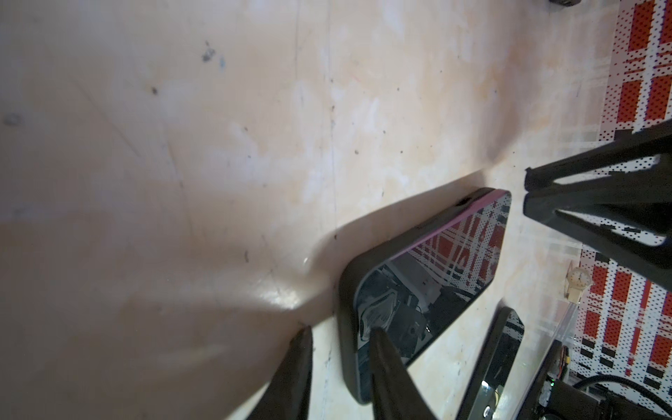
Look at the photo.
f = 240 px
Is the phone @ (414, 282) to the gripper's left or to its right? My answer: right.
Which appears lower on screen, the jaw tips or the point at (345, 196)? In the image, the jaw tips appear lower than the point at (345, 196).
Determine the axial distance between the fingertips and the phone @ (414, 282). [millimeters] Approximately 30 mm.
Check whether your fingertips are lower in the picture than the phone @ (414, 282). Yes.
